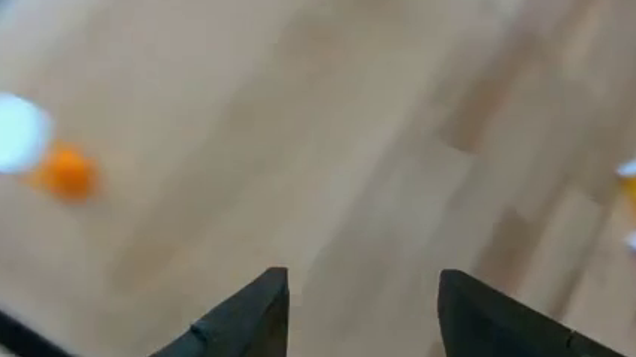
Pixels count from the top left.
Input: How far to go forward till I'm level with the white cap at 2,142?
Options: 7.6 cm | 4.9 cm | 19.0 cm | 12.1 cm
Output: 7.6 cm
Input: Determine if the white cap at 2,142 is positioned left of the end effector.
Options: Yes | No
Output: Yes
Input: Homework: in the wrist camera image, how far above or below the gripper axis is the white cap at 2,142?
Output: up: 1.8 cm
